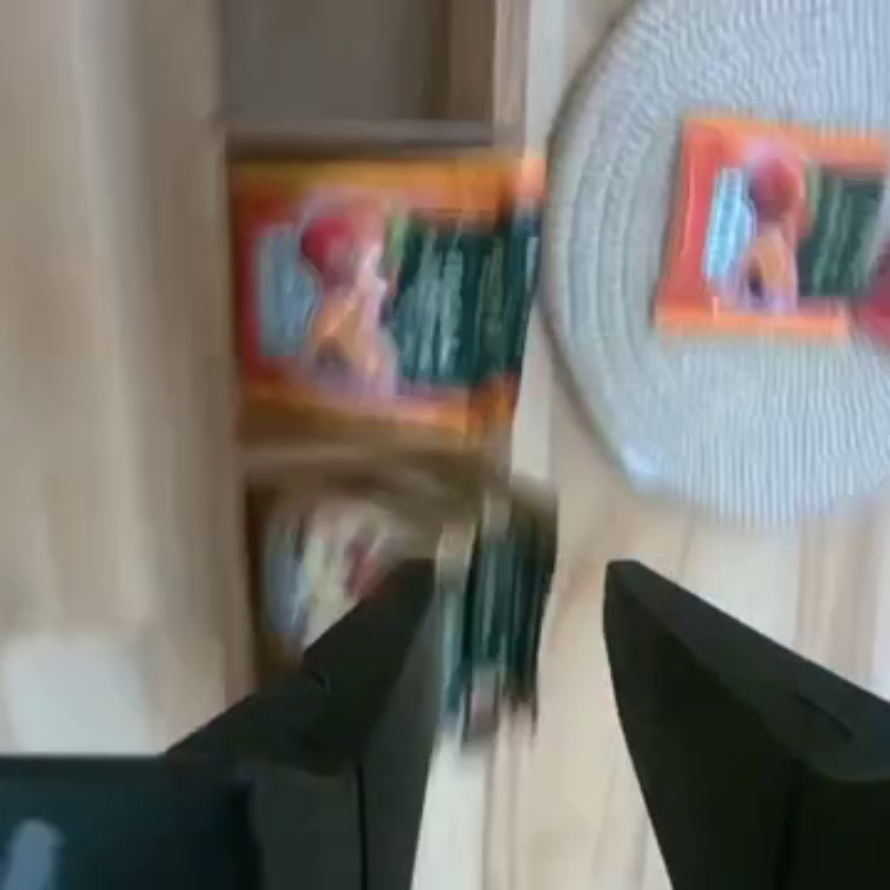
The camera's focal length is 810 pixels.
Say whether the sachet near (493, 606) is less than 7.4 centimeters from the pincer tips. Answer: no
